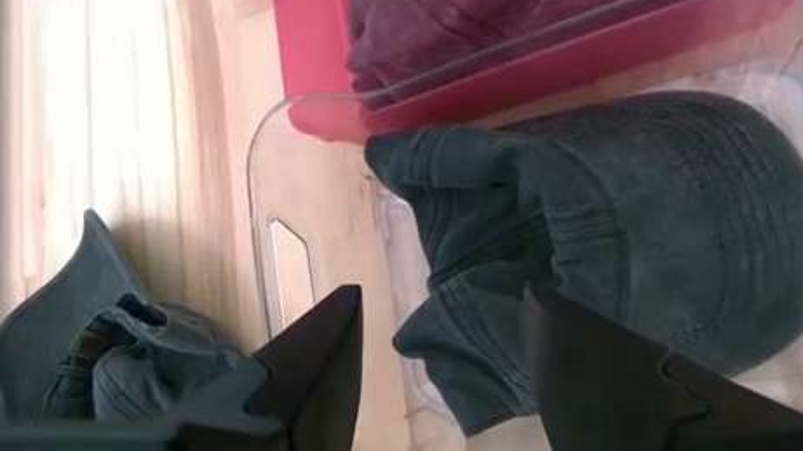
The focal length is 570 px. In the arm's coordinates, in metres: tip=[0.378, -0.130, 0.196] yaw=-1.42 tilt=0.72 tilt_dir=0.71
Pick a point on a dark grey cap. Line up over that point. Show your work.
Dark grey cap: at (669, 228)
Spot straight below the gripper: (587, 341)
Offset right in the image ≈ 0.044 m
Offset up in the image ≈ 0.044 m
Image right, in the arm's axes = (cos(yaw), sin(yaw)) = (cos(-1.42), sin(-1.42)) = (0.150, -0.989)
Image up, in the arm's axes = (-sin(yaw), cos(yaw)) = (0.989, 0.150)
Move = offset right × image right + offset up × image up = 0.044 × (0.150, -0.989) + 0.044 × (0.989, 0.150) = (0.050, -0.037) m
Target = tip + move = (0.378, -0.130) + (0.050, -0.037) = (0.428, -0.167) m
Length of the move = √(0.050² + (-0.037)²) = 0.062 m
Lined up before moving (within 0.02 m)? 0.062 ≥ 0.02, so no
